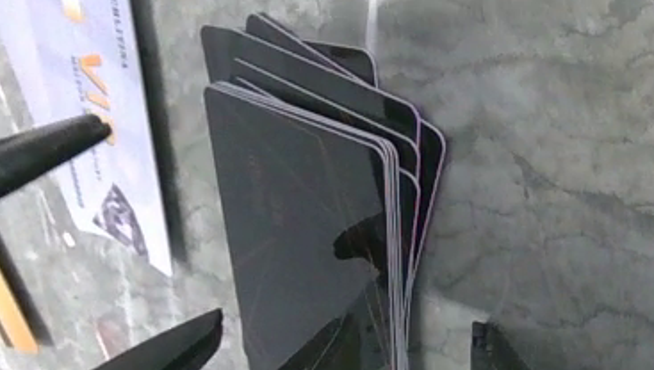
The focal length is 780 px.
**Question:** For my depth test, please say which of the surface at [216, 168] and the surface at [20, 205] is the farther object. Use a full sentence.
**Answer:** Comparing how far the surface at [216, 168] and the surface at [20, 205] are from the camera, the farther is the surface at [20, 205].

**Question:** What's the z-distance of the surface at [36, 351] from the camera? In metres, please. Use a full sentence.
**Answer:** In camera coordinates, the surface at [36, 351] has a depth of 0.390 m.

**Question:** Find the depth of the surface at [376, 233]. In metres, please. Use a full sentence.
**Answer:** The surface at [376, 233] appears at a camera distance of 0.151 m.

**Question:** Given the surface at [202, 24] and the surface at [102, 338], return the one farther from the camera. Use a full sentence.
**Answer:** Given the surface at [202, 24] and the surface at [102, 338], the farther one from the lens is the surface at [102, 338].

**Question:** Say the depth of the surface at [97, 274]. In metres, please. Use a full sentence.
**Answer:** The distance from the camera to the surface at [97, 274] comes out to 0.289 m.

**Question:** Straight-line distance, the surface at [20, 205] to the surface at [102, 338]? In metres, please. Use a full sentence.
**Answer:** The direct distance between the surface at [20, 205] and the surface at [102, 338] works out to 0.061 m.

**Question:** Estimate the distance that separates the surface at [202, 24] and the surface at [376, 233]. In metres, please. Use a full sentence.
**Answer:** The 3D distance between the surface at [202, 24] and the surface at [376, 233] comes to 0.065 m.

